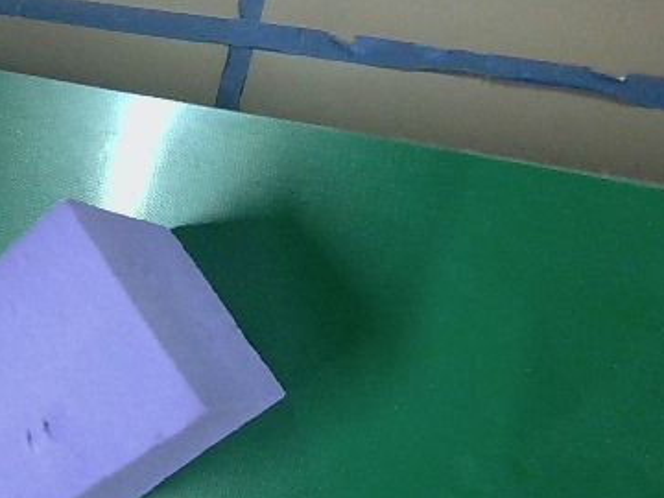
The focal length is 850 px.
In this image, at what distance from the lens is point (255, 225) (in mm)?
238

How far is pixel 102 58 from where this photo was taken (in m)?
0.333

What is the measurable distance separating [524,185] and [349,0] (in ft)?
0.397

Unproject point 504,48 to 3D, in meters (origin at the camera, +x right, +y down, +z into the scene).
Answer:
(0.056, -0.066, 0.296)

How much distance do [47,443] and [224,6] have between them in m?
0.199

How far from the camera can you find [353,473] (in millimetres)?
225

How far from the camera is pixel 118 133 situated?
25.0cm

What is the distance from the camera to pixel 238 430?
0.233 meters

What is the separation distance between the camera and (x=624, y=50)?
28.7 cm

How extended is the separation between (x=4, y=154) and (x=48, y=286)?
0.097m

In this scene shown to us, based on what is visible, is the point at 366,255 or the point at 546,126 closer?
the point at 366,255

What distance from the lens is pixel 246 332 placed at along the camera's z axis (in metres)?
0.236

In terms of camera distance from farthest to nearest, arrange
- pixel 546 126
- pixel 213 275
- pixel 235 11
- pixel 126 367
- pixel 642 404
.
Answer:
pixel 235 11, pixel 546 126, pixel 213 275, pixel 642 404, pixel 126 367

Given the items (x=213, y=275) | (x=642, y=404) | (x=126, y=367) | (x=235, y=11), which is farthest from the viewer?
(x=235, y=11)

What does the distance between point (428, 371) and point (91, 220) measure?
95 mm

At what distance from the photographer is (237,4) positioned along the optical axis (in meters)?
0.321

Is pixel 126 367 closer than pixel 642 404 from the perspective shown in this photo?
Yes

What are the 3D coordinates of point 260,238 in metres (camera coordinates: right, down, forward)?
(-0.020, -0.003, 0.238)

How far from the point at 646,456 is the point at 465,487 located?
43 millimetres

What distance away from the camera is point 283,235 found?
23.6 cm

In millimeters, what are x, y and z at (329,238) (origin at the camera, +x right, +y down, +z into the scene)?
(-1, -3, 233)

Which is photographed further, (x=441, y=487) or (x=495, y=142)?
(x=495, y=142)

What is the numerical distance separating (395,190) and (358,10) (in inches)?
4.13
